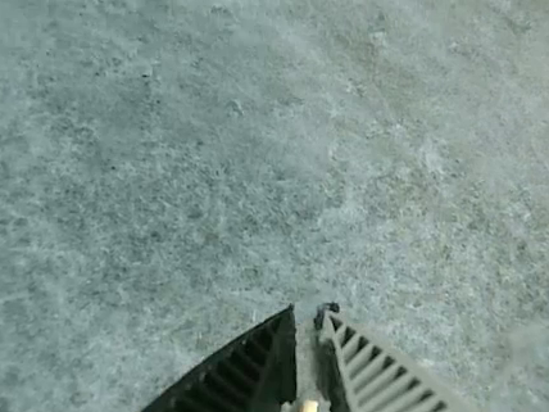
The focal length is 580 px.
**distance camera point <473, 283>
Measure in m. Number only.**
0.170

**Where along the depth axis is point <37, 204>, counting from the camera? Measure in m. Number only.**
0.151

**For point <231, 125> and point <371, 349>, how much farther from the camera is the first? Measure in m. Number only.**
0.055

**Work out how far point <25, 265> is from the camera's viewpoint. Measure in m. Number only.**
0.148

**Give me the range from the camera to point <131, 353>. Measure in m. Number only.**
0.147

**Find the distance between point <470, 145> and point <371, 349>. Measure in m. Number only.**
0.093

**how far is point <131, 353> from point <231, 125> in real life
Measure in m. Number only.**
0.067

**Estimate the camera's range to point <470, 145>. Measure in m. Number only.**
0.180

